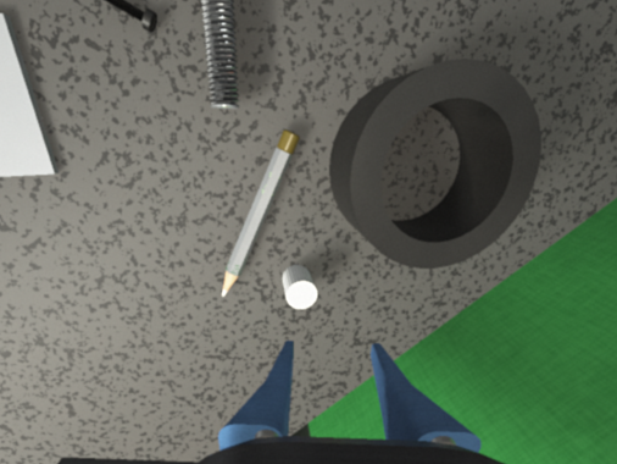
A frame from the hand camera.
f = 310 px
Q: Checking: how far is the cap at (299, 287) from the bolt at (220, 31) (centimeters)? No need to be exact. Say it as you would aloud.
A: fourteen centimetres
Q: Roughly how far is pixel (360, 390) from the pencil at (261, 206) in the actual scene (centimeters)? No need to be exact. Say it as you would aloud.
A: sixty-two centimetres
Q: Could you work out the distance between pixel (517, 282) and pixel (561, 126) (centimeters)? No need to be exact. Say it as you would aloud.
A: fifty-one centimetres
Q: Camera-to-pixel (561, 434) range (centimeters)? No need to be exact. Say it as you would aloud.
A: forty-two centimetres
